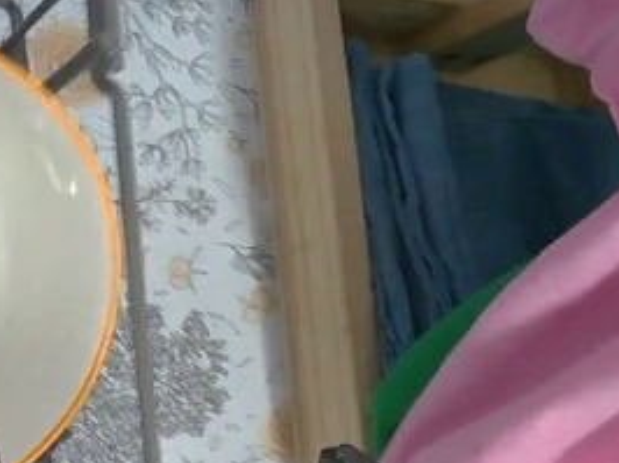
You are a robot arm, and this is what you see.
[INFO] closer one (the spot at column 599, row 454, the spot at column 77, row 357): the spot at column 77, row 357
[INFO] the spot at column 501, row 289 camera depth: 340 mm
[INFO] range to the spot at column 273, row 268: 455 mm
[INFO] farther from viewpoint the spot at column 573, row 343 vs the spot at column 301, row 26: the spot at column 301, row 26
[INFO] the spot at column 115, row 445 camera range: 387 mm
